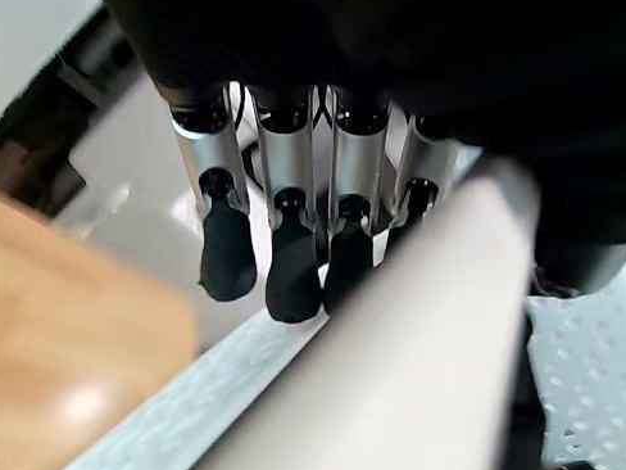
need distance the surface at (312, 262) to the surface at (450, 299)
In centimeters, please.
About 5.4 cm.

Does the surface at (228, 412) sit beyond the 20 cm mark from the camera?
No.

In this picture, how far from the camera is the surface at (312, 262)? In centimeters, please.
About 11.2 cm.

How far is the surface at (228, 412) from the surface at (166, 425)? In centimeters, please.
About 2.0 cm.

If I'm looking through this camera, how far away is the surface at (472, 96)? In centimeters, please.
About 5.9 cm.

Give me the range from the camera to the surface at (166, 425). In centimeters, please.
About 9.8 cm.

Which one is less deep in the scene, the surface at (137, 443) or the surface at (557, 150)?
The surface at (557, 150).

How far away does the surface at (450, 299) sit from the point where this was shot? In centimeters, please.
About 6.3 cm.

